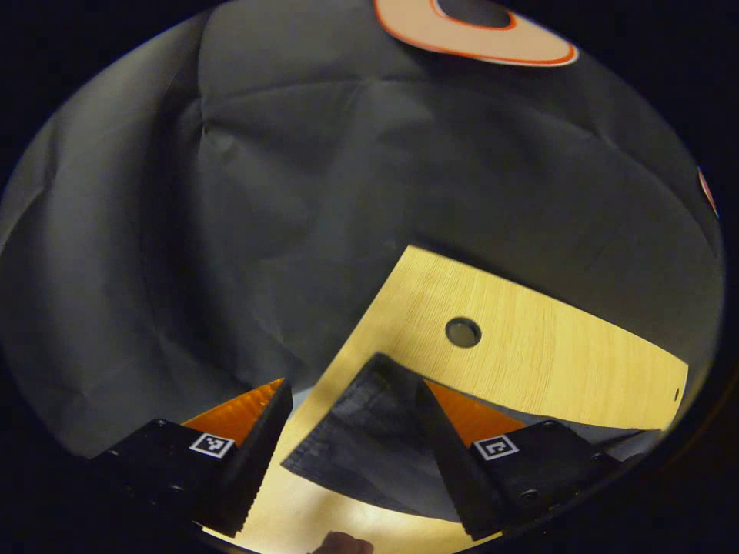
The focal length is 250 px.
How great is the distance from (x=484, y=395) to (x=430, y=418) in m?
0.186

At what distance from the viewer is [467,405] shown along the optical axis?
0.342ft

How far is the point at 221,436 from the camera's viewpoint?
6.4 centimetres

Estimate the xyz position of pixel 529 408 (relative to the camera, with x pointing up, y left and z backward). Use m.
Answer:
(-0.187, -0.207, -0.220)

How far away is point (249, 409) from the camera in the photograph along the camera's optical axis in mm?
92

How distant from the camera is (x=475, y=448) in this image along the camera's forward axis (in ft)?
0.211

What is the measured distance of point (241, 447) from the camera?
0.201ft

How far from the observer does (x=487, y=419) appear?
88mm

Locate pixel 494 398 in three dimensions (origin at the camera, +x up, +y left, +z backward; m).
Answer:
(-0.164, -0.154, -0.236)

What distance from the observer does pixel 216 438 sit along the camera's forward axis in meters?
0.059

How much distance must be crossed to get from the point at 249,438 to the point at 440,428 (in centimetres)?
8.5

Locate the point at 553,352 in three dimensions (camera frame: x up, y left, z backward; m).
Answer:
(-0.120, -0.265, -0.265)

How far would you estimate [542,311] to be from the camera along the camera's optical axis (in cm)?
30.3

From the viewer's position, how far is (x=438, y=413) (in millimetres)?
103
